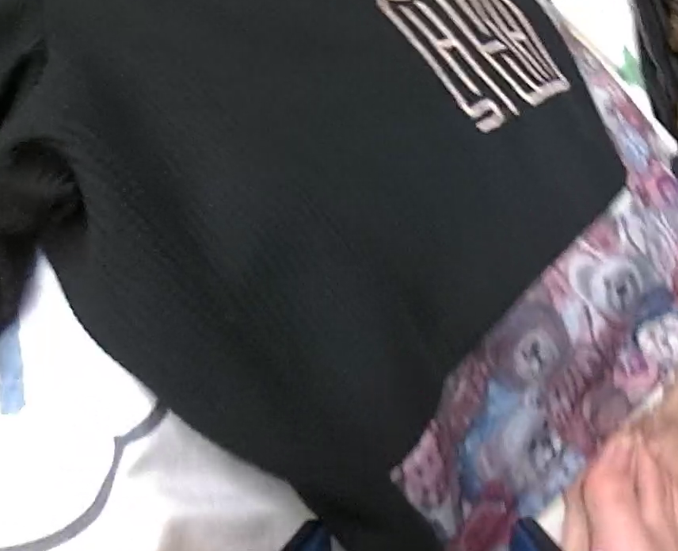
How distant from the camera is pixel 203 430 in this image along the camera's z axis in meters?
0.137

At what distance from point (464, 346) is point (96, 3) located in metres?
0.164

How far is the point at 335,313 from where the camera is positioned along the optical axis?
0.510ft

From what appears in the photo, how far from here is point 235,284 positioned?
0.141 meters

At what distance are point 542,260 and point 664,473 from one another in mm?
120

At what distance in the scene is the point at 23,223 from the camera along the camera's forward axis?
0.131 meters

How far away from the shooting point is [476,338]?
0.629ft

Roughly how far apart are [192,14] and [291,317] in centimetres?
10.5

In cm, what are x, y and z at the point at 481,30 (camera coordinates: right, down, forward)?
(6.0, -11.3, 24.6)

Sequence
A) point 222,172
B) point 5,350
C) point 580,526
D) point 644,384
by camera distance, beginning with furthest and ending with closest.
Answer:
point 644,384
point 580,526
point 222,172
point 5,350

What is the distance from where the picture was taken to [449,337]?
0.610ft

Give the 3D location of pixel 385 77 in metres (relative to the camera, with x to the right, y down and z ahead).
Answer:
(0.015, -0.071, 0.202)

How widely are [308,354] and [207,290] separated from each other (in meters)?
0.030

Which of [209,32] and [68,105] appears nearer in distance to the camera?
[68,105]

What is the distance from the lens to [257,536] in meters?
0.143

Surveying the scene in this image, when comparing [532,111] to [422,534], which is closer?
[422,534]

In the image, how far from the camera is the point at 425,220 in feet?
0.634

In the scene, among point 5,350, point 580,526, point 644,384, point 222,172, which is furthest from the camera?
point 644,384

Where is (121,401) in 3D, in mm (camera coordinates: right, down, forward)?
(-55, 29, 137)

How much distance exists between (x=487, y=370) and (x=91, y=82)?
154 millimetres

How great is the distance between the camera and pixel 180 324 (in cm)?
13.4

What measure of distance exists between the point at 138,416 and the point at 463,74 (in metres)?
0.176

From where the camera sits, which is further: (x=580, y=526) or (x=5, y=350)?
(x=580, y=526)
